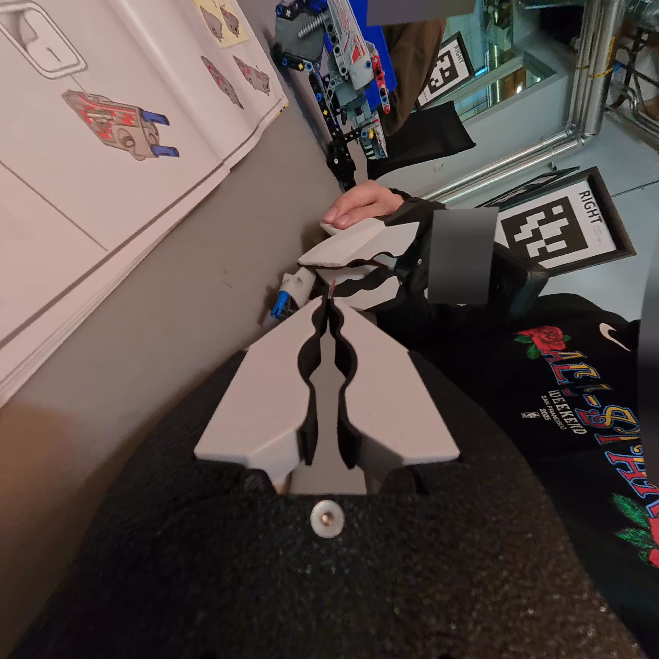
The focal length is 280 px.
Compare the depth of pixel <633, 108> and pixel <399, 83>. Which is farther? pixel <633, 108>
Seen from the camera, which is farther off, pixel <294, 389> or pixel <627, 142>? pixel <627, 142>
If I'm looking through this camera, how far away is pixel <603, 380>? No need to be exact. 0.3 m
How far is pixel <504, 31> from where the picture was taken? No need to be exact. 4.7 m
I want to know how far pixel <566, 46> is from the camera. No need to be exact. 3.2 m
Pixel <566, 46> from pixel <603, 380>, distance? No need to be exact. 5.1 m
